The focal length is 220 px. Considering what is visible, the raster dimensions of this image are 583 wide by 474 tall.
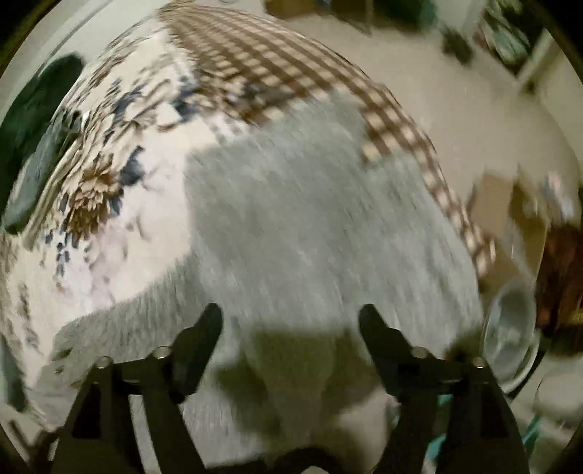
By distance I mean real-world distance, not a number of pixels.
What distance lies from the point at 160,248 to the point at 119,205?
0.388 ft

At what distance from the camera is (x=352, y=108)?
0.747ft

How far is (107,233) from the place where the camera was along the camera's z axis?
0.849 ft

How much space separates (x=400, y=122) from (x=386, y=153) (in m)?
0.062

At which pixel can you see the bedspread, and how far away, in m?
(109, 226), 0.261 m

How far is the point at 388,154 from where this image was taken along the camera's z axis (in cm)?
21.8

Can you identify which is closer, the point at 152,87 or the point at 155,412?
the point at 155,412

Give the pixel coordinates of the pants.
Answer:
(309, 226)

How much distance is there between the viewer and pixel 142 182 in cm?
26.4

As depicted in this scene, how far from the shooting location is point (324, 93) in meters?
0.236

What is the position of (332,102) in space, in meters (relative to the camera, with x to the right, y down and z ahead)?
(0.051, -0.176, 0.231)

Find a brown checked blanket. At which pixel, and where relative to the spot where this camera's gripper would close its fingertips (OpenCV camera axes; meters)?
(273,73), offset (-0.026, -0.286, 0.125)

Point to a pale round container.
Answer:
[510,335]

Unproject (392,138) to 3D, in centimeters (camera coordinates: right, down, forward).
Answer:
(11.8, -12.7, 22.2)

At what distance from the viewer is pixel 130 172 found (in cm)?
26.6

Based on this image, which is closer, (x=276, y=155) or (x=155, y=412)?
(x=155, y=412)

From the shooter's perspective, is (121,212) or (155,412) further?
(121,212)

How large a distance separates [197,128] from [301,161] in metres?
0.150

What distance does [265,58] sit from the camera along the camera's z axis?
10.43 inches

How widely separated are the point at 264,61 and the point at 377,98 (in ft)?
0.610

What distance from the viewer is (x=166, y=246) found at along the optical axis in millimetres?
239
